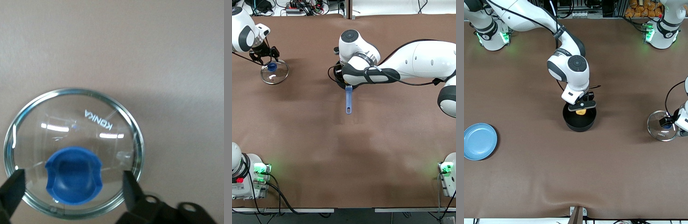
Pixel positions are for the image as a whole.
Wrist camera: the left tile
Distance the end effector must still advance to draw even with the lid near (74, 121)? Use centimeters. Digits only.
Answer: 6.2
